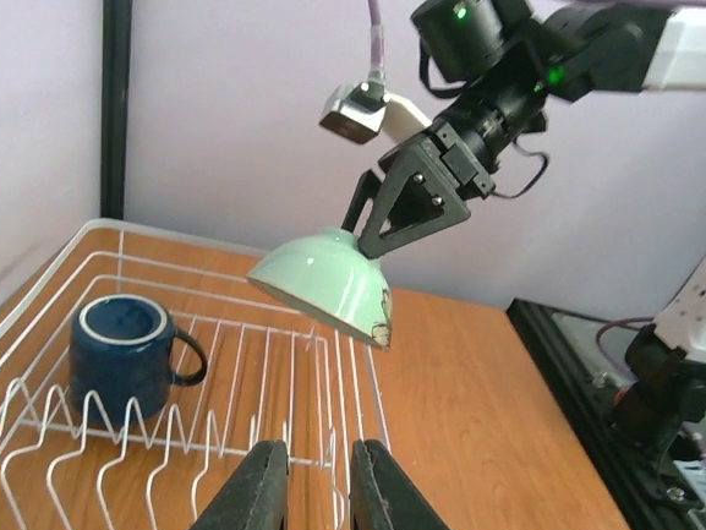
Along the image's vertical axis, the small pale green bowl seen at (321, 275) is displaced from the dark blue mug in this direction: up.
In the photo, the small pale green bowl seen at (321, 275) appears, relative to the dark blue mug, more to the right.
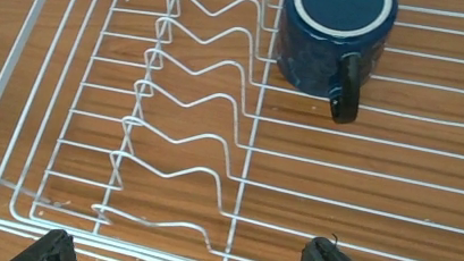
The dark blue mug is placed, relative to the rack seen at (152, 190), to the right in this shot.
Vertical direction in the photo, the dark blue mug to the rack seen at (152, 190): down.
